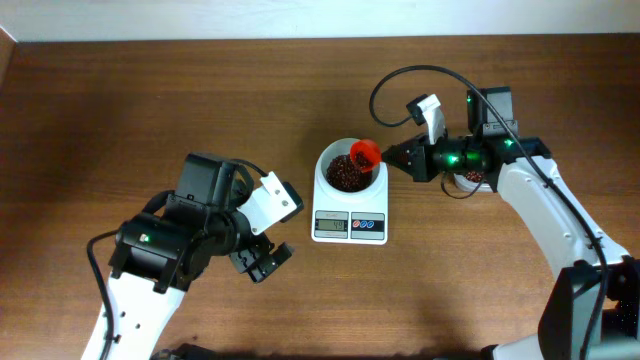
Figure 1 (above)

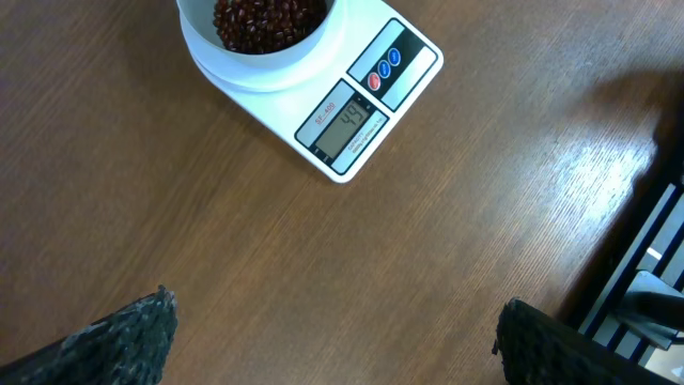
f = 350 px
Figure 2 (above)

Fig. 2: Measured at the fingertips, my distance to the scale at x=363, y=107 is 9.4 inches.
